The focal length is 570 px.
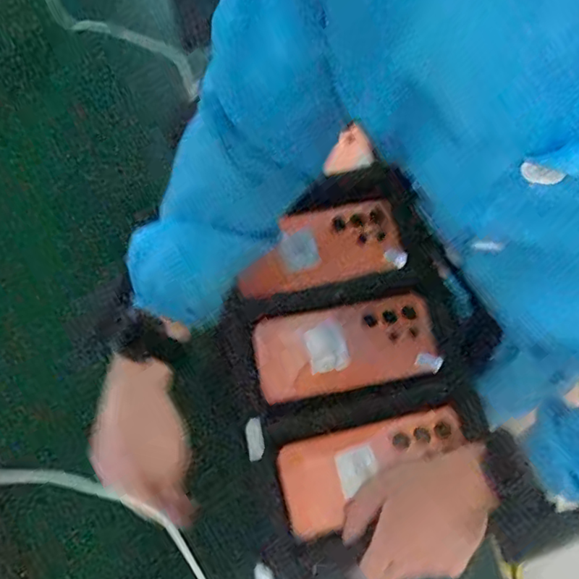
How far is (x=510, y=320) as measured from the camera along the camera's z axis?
1.670 feet

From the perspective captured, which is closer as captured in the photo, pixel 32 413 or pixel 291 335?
pixel 291 335

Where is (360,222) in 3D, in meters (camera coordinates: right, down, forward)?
(0.074, -0.070, 0.592)

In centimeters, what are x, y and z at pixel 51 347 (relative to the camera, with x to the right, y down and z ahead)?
(-34.4, 8.3, 82.4)

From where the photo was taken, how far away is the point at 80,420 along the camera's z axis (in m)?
0.823

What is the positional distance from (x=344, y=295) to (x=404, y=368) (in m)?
0.093

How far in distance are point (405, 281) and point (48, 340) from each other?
1.749 feet

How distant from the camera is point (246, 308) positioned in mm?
565

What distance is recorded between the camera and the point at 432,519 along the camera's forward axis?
18.66 inches

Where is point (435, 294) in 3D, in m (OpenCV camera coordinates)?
(0.143, 0.005, 0.557)

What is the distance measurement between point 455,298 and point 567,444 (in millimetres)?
173

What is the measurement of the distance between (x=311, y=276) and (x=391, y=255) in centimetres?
8.4

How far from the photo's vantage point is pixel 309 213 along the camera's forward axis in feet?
1.932

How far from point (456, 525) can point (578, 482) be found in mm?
109

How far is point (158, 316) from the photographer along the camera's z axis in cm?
44.5

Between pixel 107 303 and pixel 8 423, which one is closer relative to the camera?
pixel 8 423

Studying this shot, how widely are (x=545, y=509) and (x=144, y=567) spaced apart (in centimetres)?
42.7

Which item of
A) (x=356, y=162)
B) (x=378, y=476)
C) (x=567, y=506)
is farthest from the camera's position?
(x=356, y=162)

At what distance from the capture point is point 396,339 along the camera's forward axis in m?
0.554

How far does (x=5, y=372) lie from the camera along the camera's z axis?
780 millimetres

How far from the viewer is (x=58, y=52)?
0.657 metres

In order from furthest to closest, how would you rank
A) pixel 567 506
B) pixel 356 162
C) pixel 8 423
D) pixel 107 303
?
pixel 107 303 → pixel 8 423 → pixel 356 162 → pixel 567 506
